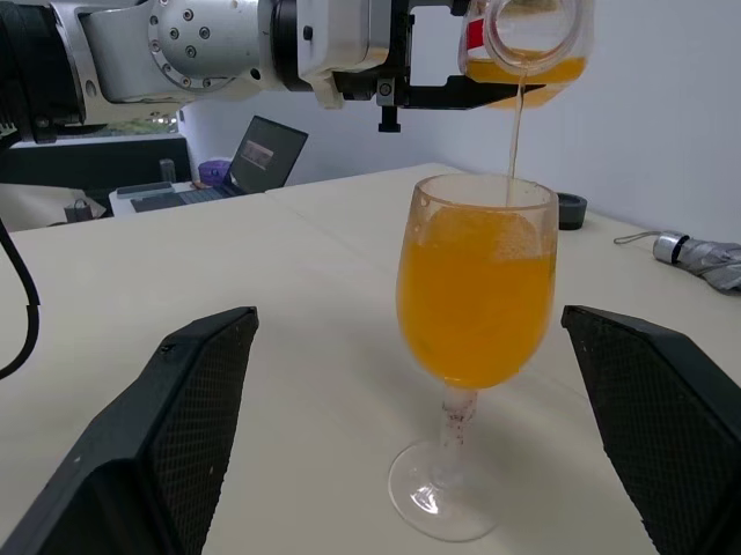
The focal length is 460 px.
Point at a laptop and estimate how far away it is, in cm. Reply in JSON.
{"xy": [266, 156], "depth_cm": 117.8}
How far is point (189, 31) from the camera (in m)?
0.241
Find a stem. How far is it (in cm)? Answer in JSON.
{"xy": [459, 401], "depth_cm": 23.1}
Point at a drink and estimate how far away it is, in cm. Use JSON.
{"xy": [477, 272], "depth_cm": 18.0}
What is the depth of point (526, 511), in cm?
24.6
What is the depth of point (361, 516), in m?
0.244
